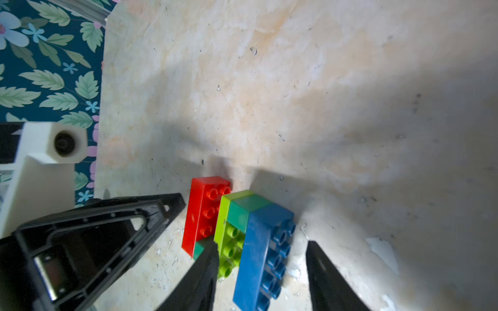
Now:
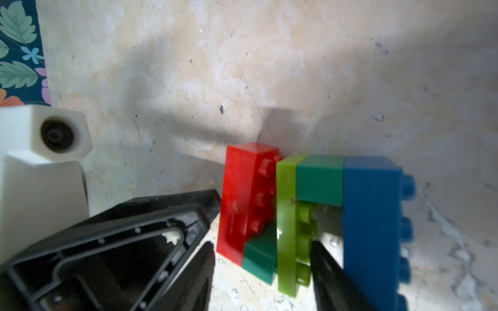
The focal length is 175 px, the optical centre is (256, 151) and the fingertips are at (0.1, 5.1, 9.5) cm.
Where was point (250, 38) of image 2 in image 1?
[220, 120]
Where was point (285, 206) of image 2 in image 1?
[220, 223]
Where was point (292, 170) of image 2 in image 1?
[228, 202]
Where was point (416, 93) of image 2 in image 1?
[297, 166]
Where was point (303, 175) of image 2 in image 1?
[232, 207]
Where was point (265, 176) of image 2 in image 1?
[211, 199]
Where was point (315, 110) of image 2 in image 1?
[251, 169]
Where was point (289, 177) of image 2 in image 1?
[225, 206]
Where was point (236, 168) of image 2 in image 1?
[195, 192]
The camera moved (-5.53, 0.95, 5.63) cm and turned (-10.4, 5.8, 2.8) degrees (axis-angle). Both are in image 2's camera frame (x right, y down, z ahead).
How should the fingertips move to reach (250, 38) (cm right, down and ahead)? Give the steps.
Match in image 1: (220, 120)
Lens distortion: small
Corrected for the turn = (220, 120) rotated by (10.4, -5.8, -2.8) degrees = (196, 87)
Parallax in x = 196 - 250 = -54 px
Pixels from centre = 196 - 256 = -60 px
Depth = (focal length * move right - pixels from centre * move ahead) / parallax = (175 * (-5.53) - (-60) * 5.63) / (-54) = (-967.75 - (-337.8)) / (-54) = -629.95 / (-54) = 11.7 cm
Right of the camera ~ -0.4 cm
Down from the camera ~ -7.0 cm
Offset = (right, down, depth) - fingertips = (-0.4, -7.0, 11.7) - (0.1, 5.1, 9.5) = (-0.5, -12.1, 2.2) cm
Is that point where the fingertips would close? no
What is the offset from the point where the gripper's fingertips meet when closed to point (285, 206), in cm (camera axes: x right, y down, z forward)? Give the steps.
Match in image 1: (220, 223)
Lens distortion: small
Corrected for the turn = (220, 223) rotated by (10.4, -5.8, -2.8) degrees = (206, 191)
Parallax in x = 206 - 285 = -79 px
Pixels from centre = 206 - 256 = -50 px
Depth = (focal length * move right - pixels from centre * move ahead) / parallax = (175 * (-5.53) - (-50) * 5.63) / (-79) = (-967.75 - (-281.5)) / (-79) = -686.25 / (-79) = 8.7 cm
Right of the camera ~ 1.4 cm
Down from the camera ~ 2.5 cm
Offset = (right, down, depth) - fingertips = (1.4, 2.5, 8.7) - (0.1, 5.1, 9.5) = (1.3, -2.6, -0.8) cm
Is that point where the fingertips would close? no
